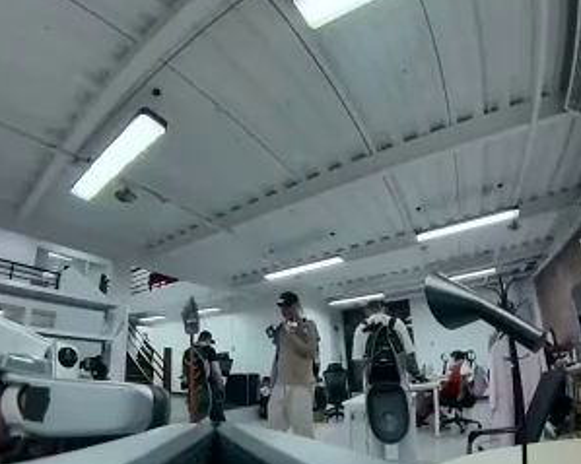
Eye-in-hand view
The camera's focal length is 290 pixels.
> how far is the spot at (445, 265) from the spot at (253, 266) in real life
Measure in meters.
3.47
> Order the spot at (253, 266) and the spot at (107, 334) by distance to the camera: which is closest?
spot at (107, 334)
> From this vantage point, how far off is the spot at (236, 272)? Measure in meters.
5.27
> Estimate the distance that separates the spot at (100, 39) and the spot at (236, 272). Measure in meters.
4.38
